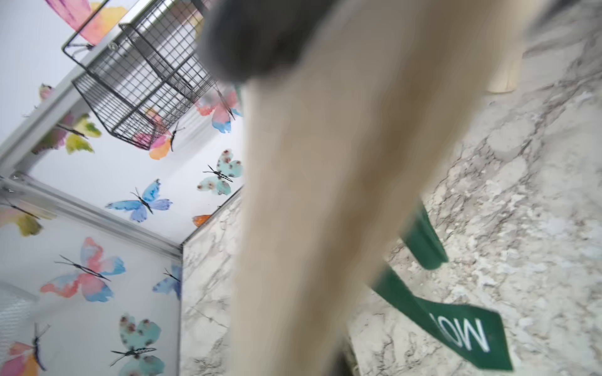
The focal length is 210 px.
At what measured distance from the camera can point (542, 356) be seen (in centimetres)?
21.1

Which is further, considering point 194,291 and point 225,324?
point 194,291

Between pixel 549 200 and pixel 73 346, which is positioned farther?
pixel 73 346

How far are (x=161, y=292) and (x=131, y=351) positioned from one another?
14.6 cm

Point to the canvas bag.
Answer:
[325,195]

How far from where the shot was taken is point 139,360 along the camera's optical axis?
464 mm

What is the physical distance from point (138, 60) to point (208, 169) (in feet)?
0.905

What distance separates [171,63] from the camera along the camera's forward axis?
434mm

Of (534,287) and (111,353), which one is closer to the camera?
(534,287)

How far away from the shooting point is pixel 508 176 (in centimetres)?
30.3

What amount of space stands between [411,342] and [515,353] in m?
0.099

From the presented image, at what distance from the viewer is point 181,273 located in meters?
0.568

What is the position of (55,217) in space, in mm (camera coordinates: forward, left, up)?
(491, 579, -56)

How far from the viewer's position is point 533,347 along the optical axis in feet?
0.709

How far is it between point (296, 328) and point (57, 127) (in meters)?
0.638

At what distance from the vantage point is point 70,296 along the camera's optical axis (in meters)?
0.437

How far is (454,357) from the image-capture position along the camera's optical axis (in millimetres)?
239

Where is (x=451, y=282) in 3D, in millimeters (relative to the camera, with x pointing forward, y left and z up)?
(275, -192, -111)
